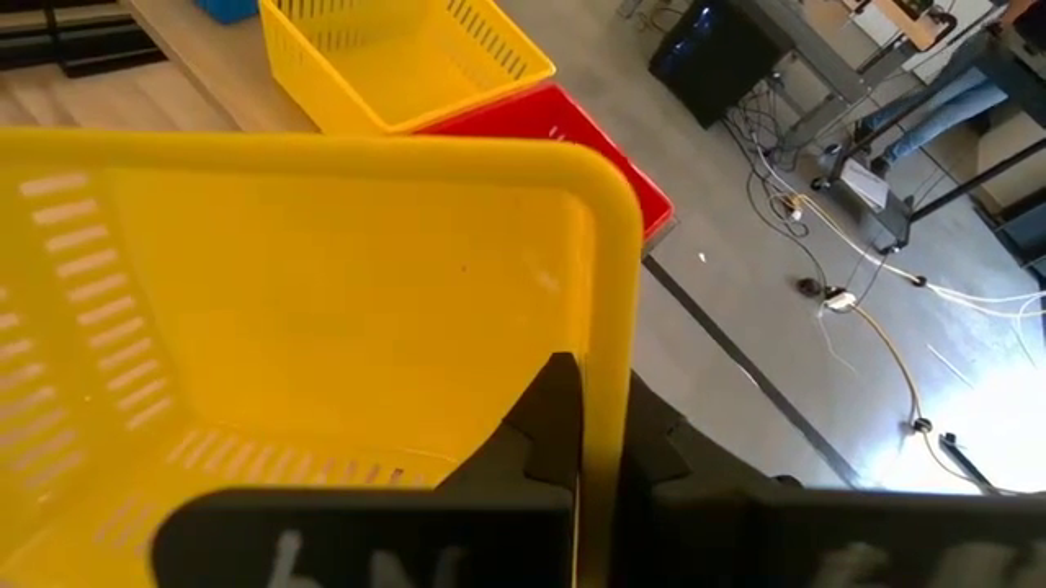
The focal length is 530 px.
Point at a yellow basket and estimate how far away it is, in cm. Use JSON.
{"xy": [386, 64], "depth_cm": 37.1}
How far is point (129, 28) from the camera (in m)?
0.447
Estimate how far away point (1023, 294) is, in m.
3.538
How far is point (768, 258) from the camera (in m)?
2.345
